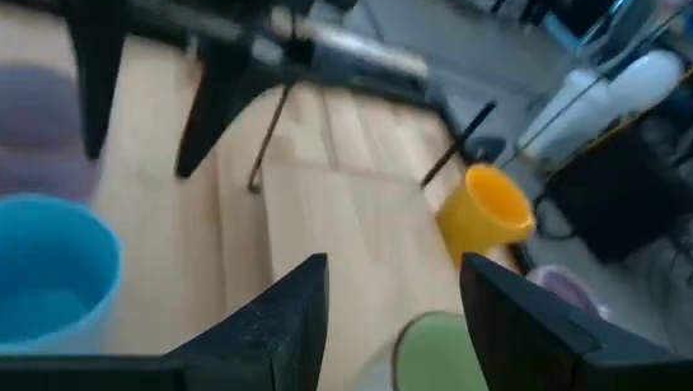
The distance between the lens and the point at 204,306 is 1.1 feet.
A string stretched from the point at 204,306 to the point at 211,173 would measure 0.5 feet.
The camera depth at the point at 463,105 is 8.8 feet.
The distance separating the point at 659,98 and the point at 480,82 is roughly 3.9 feet.
In terms of distance to the camera, between the point at 388,150 and the point at 211,173 the larger belongs to the point at 388,150.
